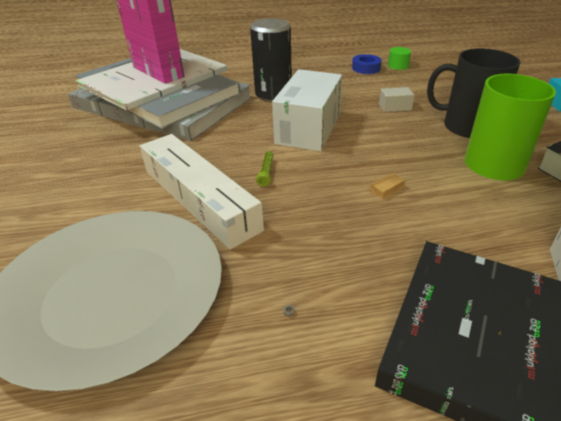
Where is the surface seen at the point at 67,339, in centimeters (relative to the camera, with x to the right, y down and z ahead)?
(-18.4, 11.2, 38.8)

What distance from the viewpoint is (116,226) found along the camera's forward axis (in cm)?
48.8

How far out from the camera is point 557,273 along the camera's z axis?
0.422 m

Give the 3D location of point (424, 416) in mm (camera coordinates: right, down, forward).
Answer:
(110, 157, 323)

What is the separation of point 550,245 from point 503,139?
143mm

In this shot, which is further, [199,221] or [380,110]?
[380,110]

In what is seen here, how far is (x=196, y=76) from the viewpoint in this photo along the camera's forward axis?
0.711 metres

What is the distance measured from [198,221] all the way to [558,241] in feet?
1.292

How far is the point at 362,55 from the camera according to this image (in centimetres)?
86.9

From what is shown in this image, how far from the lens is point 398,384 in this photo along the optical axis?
1.071 ft

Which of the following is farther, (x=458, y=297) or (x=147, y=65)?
(x=147, y=65)

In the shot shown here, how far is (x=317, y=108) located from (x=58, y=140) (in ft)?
1.283

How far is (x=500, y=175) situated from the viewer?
0.551m

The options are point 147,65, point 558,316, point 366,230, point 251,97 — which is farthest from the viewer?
point 251,97

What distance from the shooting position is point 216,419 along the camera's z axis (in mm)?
331

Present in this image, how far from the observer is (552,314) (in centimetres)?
35.8

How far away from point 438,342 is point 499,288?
3.50 inches
